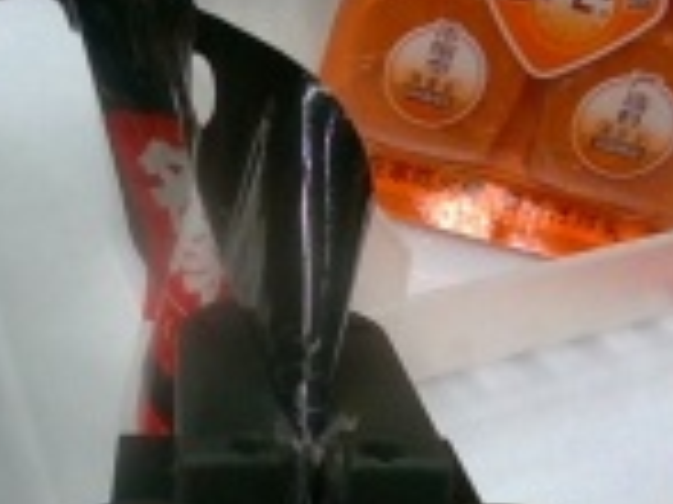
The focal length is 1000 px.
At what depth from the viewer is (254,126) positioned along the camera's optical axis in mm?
99

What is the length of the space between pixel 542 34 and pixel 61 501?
0.738 ft

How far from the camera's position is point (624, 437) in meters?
0.330

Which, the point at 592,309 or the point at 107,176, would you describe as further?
the point at 107,176

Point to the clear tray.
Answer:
[629, 277]

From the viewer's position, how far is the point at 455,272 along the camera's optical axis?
0.382m

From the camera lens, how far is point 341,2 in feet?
1.258

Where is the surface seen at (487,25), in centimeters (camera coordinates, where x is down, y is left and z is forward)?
(-7.8, -5.0, 36.6)

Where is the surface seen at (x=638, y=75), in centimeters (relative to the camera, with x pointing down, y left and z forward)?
(-5.9, -10.0, 36.5)

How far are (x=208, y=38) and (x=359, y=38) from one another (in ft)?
0.902

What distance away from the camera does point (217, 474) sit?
0.075 m

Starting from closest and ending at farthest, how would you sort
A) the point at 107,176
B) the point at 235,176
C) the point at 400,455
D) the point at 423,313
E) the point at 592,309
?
1. the point at 400,455
2. the point at 235,176
3. the point at 423,313
4. the point at 592,309
5. the point at 107,176

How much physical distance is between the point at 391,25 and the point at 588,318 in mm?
123

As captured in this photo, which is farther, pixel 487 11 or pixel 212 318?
pixel 487 11

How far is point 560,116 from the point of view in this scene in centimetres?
37.3

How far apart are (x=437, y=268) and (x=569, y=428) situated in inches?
3.21

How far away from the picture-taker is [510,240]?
390 millimetres

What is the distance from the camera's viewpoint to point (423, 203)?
1.293ft
